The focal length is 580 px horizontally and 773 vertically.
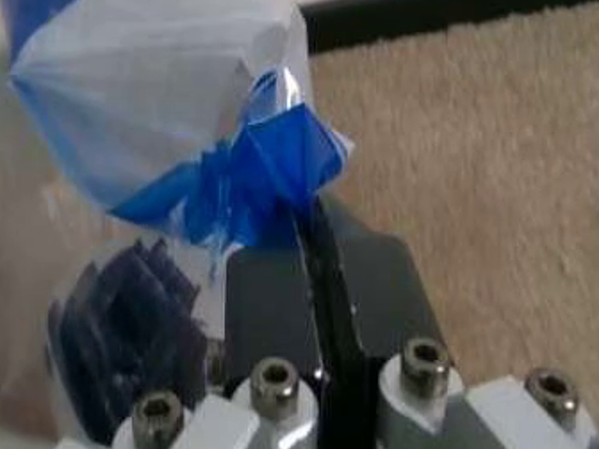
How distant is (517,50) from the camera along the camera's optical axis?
22.86 inches

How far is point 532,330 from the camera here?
46.8cm

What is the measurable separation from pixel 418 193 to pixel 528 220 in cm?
9.3

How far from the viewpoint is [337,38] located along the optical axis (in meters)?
0.598

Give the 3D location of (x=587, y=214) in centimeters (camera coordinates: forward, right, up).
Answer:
(50.3, 23.7, 0.6)

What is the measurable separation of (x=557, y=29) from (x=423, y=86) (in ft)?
0.440

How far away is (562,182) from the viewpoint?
20.39 inches

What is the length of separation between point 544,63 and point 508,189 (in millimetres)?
115

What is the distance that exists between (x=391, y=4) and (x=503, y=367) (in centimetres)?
28.0

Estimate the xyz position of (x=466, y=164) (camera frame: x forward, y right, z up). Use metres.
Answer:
(0.540, 0.149, 0.041)

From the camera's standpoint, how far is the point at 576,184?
0.516m

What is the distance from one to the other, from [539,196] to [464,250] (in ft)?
0.244

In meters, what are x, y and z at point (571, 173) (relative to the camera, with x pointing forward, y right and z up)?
(0.521, 0.232, 0.033)

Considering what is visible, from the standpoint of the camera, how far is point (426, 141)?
0.555 m

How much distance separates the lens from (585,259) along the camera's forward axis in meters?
0.486

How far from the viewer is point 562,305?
47.3 cm

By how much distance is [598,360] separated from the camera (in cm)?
45.1
